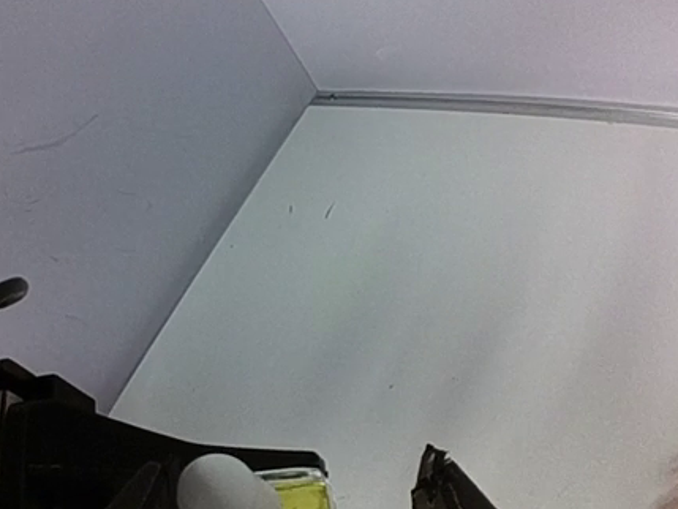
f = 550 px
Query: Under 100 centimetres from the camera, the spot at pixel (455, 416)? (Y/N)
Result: Y
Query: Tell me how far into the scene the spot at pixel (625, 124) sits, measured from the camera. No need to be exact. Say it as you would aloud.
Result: fifty-seven centimetres
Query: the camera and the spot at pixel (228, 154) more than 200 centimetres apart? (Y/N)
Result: N
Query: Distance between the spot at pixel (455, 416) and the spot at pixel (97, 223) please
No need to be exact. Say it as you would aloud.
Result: forty-seven centimetres
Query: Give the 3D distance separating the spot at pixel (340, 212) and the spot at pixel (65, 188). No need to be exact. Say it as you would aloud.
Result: thirty-four centimetres
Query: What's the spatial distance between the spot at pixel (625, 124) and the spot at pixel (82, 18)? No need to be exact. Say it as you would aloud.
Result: sixty-five centimetres
